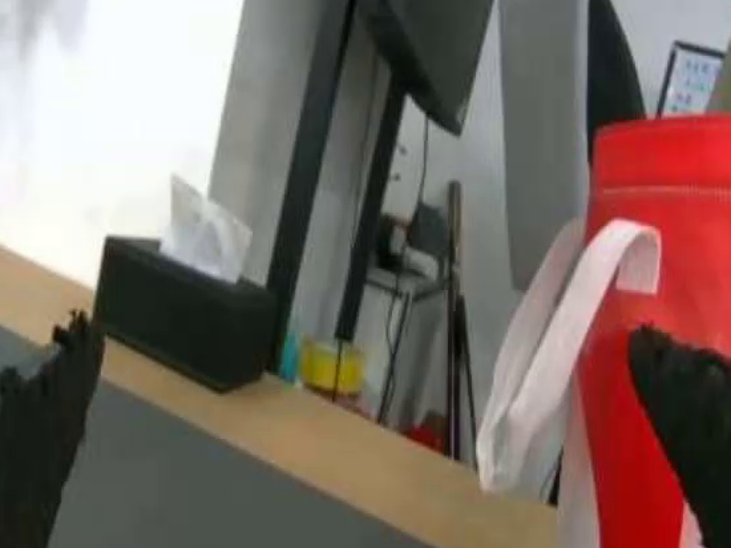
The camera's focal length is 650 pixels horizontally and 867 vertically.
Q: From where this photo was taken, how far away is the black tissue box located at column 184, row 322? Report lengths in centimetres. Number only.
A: 77.8
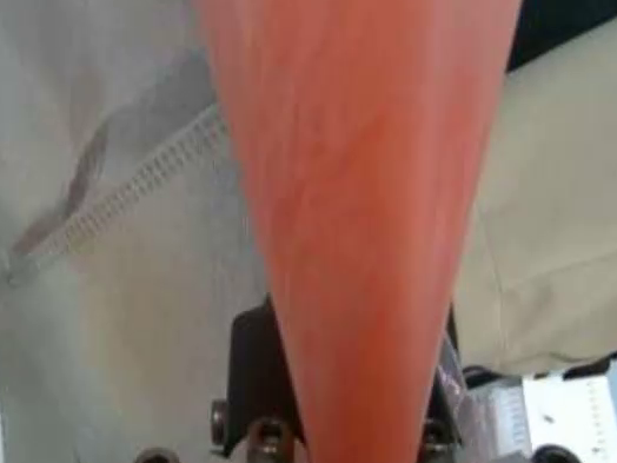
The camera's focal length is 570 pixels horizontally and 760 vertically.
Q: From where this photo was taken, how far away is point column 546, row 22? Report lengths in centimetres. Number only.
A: 141.4
